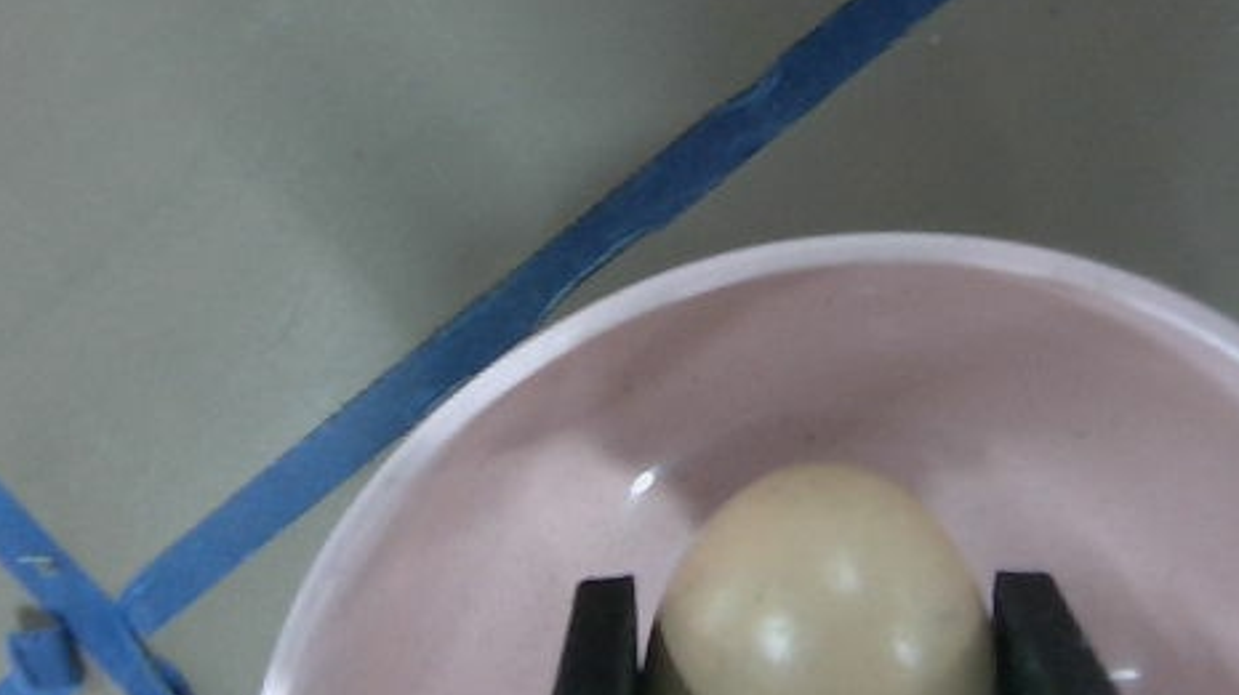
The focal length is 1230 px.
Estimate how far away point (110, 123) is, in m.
0.21
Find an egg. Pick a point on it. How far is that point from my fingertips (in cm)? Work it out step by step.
Where the fingertips would meet: pixel (811, 651), depth ≈ 16.0 cm
Egg: pixel (819, 664), depth ≈ 14.0 cm
Ahead = object depth − fingertip depth = 14.0 − 16.0 = -2.0 cm
Right of the fingertips ≈ -0.1 cm
Down from the fingertips ≈ -0.6 cm
Total distance = √(ahead² + right² + down²) = √((-2.0)² + (-0.1)² + (-0.6)²) = 2.1 cm
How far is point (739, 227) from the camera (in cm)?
21.5
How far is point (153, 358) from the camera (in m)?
0.21
